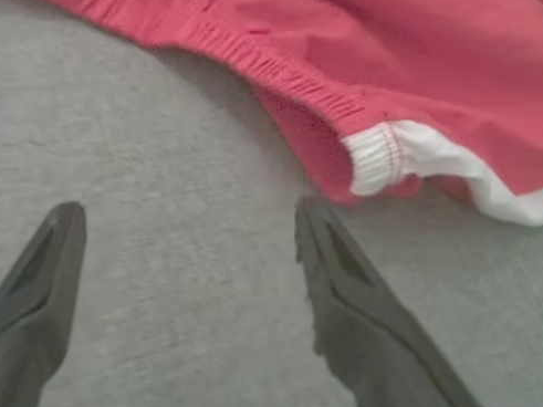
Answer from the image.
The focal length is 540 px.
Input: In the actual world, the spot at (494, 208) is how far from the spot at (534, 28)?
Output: 2.7in
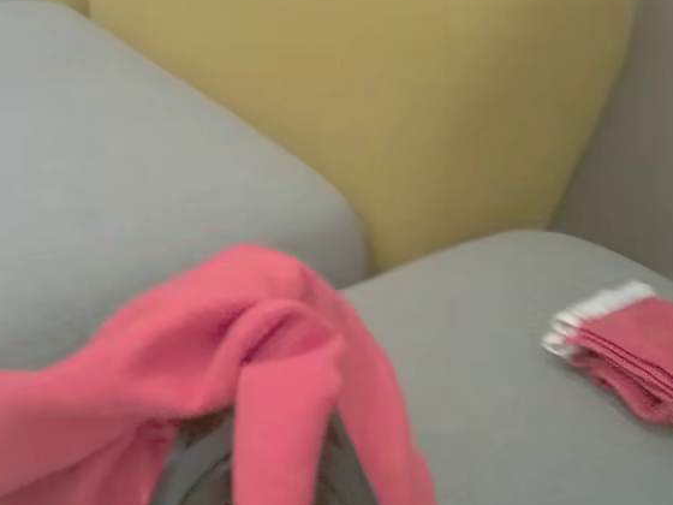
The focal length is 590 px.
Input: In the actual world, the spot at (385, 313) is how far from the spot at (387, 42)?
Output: 14.3in
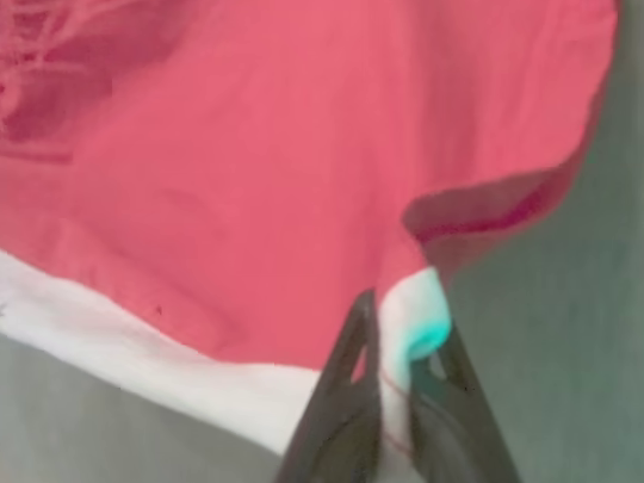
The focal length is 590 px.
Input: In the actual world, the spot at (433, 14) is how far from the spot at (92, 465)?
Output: 12.1in
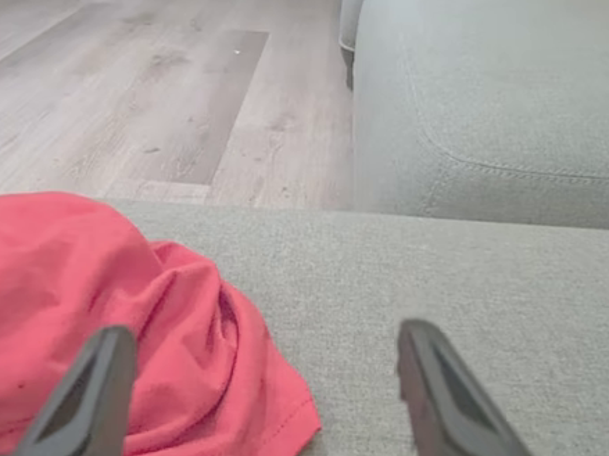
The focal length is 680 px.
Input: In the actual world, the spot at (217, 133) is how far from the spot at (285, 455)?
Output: 52.9in
